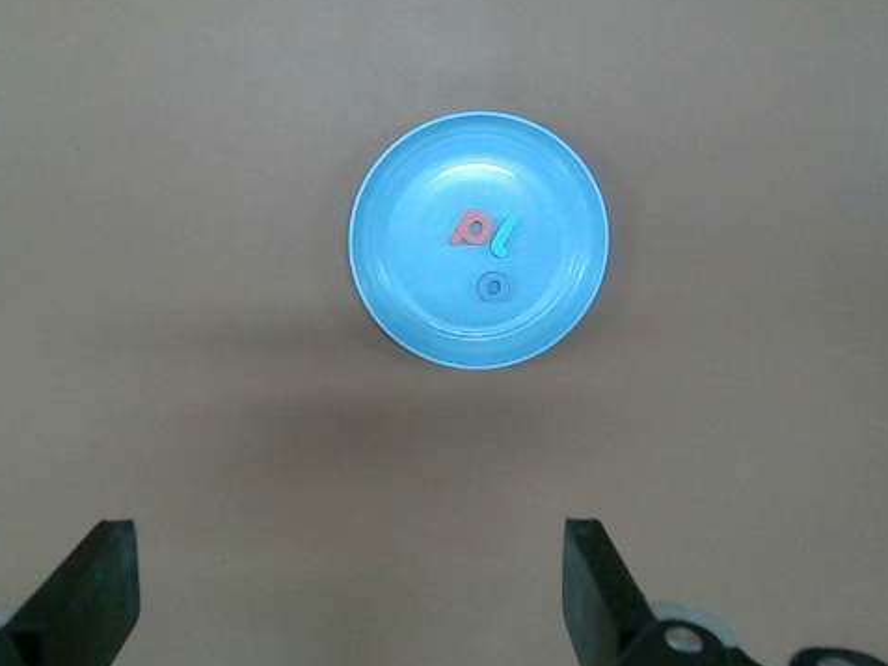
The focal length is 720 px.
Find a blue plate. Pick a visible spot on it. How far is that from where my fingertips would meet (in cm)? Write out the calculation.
Where the fingertips would meet: pixel (353, 535), depth ≈ 16.4 cm
Blue plate: pixel (477, 240), depth ≈ 56.5 cm
Forward = object depth − fingertip depth = 56.5 − 16.4 = 40.1 cm
Right of the fingertips ≈ 7.2 cm
Down from the fingertips ≈ -7.9 cm
Straight-line distance = √(forward² + right² + down²) = √(40.1² + 7.2² + (-7.9)²) = 41.5 cm
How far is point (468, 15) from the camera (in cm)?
55.0
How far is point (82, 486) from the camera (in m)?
0.599
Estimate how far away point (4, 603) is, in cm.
61.3
